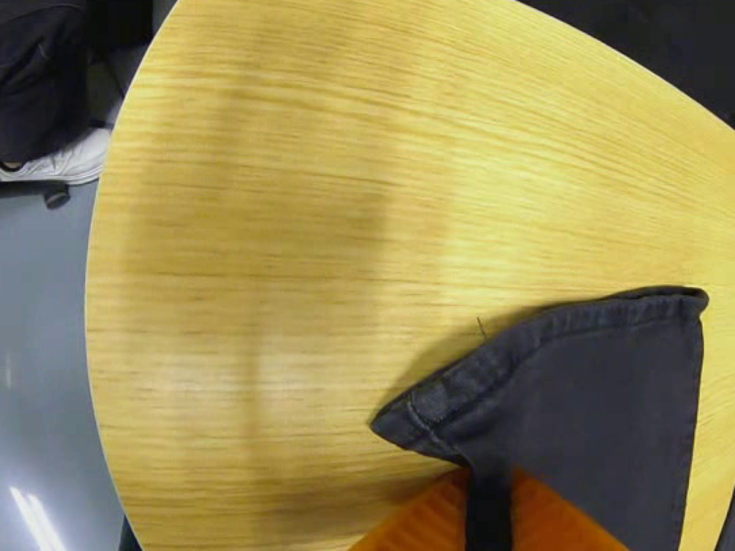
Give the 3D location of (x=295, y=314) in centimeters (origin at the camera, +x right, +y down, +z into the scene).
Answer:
(-2.3, 1.3, 13.5)

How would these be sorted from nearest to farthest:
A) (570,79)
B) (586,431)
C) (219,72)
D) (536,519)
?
(536,519) → (219,72) → (586,431) → (570,79)

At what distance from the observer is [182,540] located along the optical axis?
0.115m

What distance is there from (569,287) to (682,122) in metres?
0.171

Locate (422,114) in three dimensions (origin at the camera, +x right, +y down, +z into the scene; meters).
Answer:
(0.017, -0.068, 0.151)

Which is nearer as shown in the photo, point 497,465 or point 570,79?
point 497,465

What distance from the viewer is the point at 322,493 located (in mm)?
130

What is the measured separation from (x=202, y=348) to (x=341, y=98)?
0.103m

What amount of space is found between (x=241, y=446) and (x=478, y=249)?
11.4cm

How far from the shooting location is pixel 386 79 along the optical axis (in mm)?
147

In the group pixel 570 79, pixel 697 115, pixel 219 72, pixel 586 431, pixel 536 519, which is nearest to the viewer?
pixel 536 519

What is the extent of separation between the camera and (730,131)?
0.774 ft

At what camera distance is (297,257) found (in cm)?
13.6

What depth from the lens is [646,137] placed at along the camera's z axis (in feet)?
0.638

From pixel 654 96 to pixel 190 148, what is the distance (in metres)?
0.250

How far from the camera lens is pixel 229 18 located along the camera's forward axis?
128 millimetres

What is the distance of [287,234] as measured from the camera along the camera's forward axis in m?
0.135

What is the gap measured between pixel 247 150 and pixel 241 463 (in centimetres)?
11.1

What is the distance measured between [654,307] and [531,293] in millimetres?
74

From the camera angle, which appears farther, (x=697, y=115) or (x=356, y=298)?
(x=697, y=115)

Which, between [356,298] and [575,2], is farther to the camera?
[575,2]

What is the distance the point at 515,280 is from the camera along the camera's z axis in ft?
0.528

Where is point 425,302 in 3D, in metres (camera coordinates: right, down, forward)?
(0.020, 0.011, 0.149)
